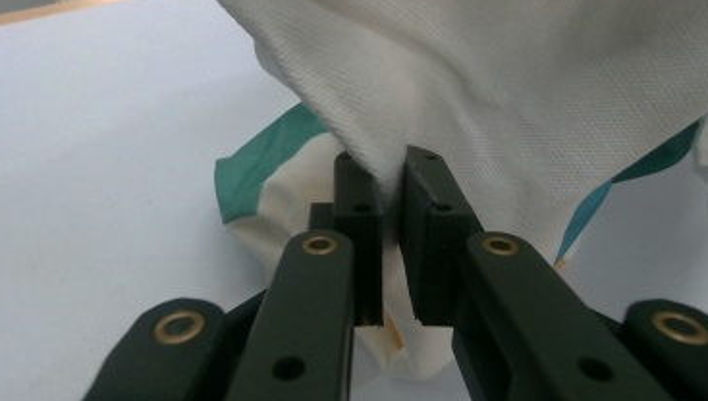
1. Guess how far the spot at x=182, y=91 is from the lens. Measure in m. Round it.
The spot at x=182, y=91 sits about 0.29 metres away.
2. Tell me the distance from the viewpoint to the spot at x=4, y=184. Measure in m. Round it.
It's 0.23 metres away.
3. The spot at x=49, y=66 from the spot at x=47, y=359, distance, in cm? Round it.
That's roughly 22 centimetres.
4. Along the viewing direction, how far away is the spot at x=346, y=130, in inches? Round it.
4 inches or so.
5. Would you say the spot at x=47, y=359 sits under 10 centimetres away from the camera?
Nope.
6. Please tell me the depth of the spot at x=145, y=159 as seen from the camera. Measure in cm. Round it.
Roughly 24 centimetres from the viewpoint.
